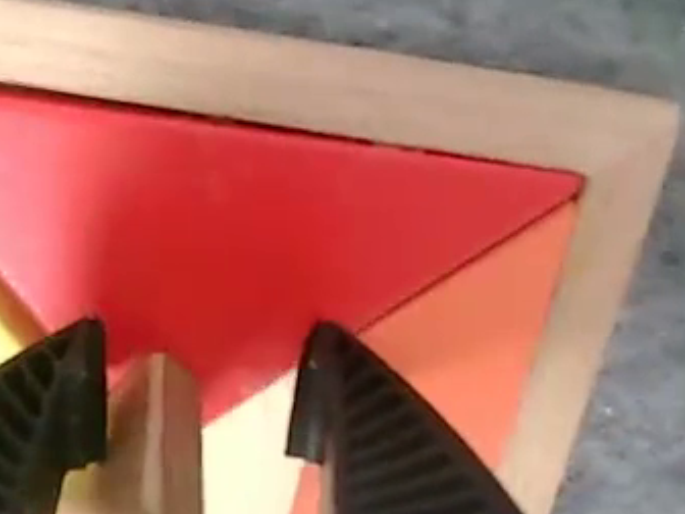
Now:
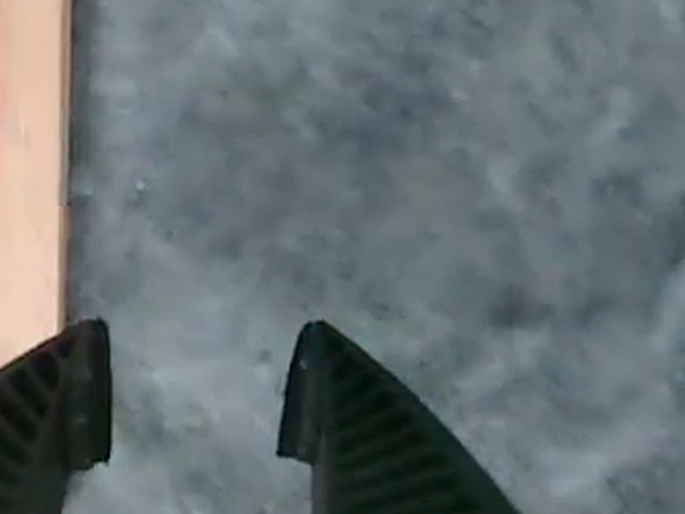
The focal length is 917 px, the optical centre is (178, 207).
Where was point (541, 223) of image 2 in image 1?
out of view
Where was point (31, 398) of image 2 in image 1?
on the gripper
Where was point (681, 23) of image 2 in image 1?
out of view
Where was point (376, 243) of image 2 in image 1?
out of view
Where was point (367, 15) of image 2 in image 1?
out of view
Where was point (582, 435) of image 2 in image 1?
out of view
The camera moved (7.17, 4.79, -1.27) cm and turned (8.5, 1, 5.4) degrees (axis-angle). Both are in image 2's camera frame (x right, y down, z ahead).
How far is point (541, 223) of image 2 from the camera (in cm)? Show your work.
In image 1: out of view, so can't triangulate
Depth ≈ 14.8 cm
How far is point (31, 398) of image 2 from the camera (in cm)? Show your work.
In image 1: it moves with the camera, so can't triangulate
Depth ≈ 11.3 cm
